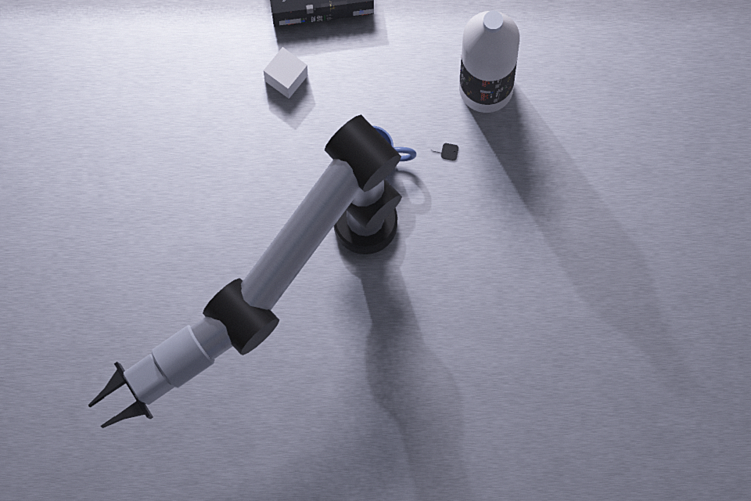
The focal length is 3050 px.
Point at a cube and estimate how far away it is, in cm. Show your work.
Location: (285, 73)
Edges: (271, 61), (301, 84)
Apparent size = sqrt((301 - 271)**2 + (84 - 61)**2) = 38 px
Real size ~ 6.1 cm
Distance from the camera = focal length * real size / apparent size = 3050 * 6.1 / 38 = 489.6 cm
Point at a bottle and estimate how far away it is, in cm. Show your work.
Location: (488, 61)
Edges: (461, 58), (516, 65)
Apparent size = sqrt((516 - 461)**2 + (65 - 58)**2) = 55 px
Real size ~ 8.6 cm
Distance from the camera = focal length * real size / apparent size = 3050 * 8.6 / 55 = 476.9 cm
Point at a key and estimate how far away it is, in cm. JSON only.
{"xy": [447, 151], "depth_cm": 488.9}
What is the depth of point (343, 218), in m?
4.83
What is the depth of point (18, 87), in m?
4.92
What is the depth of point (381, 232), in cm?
481.8
